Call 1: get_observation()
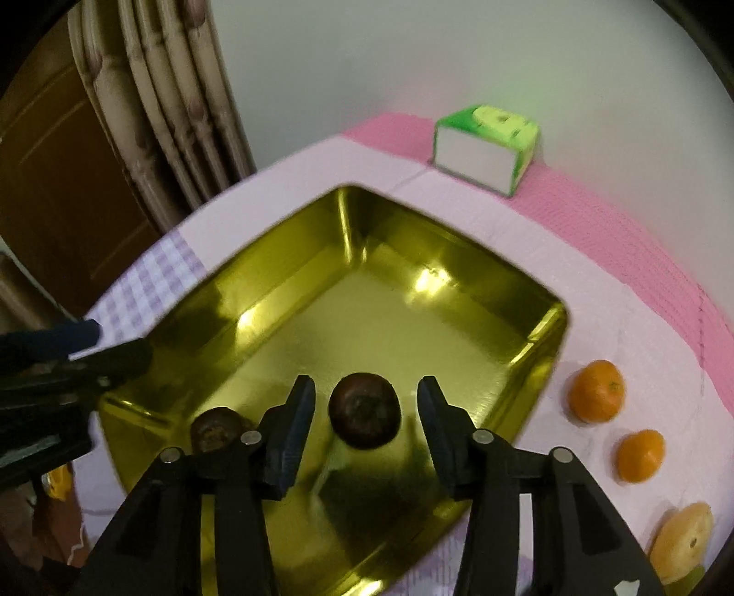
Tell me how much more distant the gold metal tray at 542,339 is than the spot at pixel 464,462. 8 centimetres.
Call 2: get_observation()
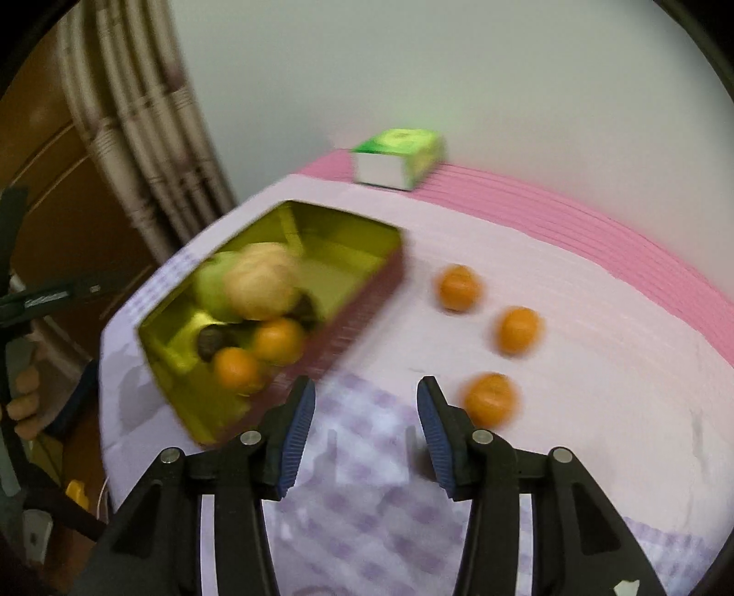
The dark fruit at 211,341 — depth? 23 centimetres.
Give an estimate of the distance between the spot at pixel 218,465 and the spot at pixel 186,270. 36 centimetres.
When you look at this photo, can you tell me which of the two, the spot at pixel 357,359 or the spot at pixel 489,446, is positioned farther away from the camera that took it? The spot at pixel 357,359.
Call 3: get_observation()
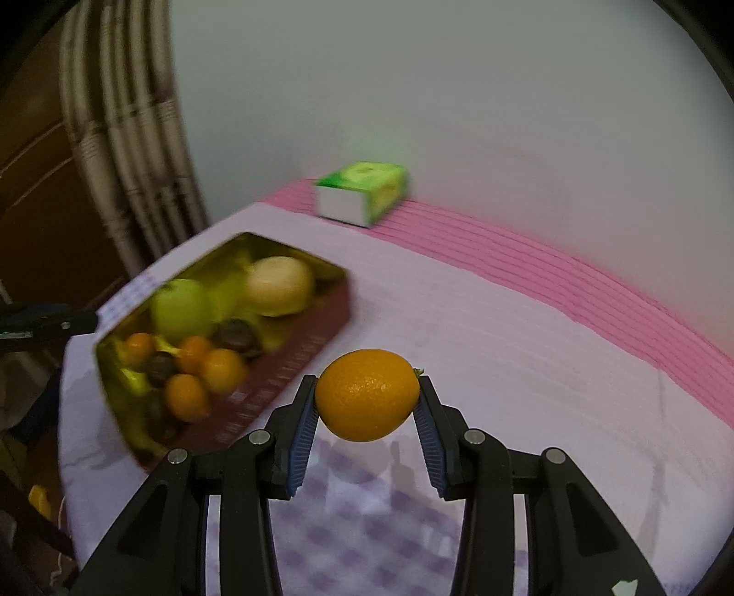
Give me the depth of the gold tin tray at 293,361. 22 centimetres.
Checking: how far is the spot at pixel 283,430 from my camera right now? 8 centimetres.
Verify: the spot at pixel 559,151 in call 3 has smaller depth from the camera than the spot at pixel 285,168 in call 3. Yes.
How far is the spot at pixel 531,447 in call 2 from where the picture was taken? 15 centimetres.
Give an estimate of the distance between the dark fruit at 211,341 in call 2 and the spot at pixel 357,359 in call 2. 13 centimetres.
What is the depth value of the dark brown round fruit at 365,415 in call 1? 13 centimetres.
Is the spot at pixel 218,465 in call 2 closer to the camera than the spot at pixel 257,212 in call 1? Yes.
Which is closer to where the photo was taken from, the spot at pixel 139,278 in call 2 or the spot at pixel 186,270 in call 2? The spot at pixel 186,270 in call 2.
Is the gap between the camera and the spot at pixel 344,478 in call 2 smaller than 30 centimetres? Yes.
